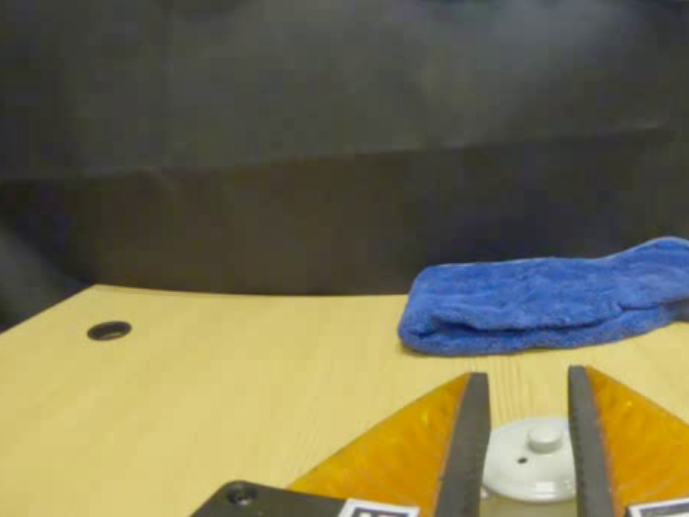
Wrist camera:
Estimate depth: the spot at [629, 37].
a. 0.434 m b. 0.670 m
a. 0.434 m

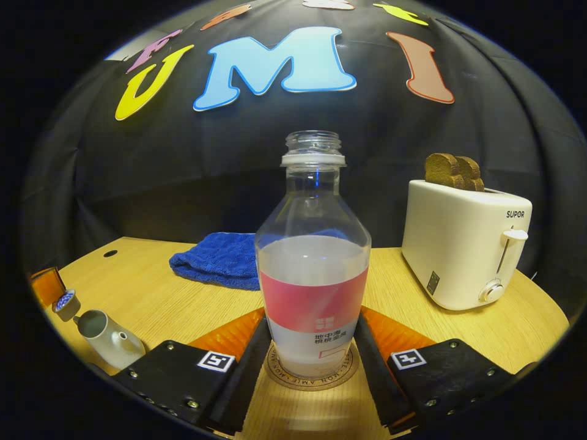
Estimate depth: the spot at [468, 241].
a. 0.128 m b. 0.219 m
a. 0.128 m

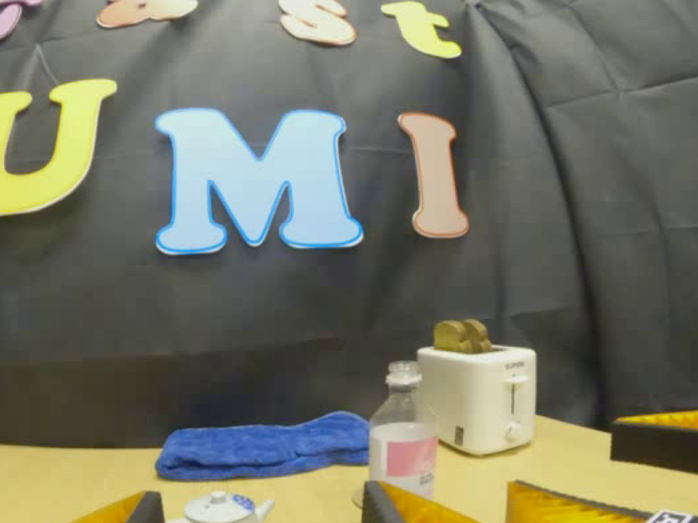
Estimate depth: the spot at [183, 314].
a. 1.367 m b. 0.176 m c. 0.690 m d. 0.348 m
c. 0.690 m

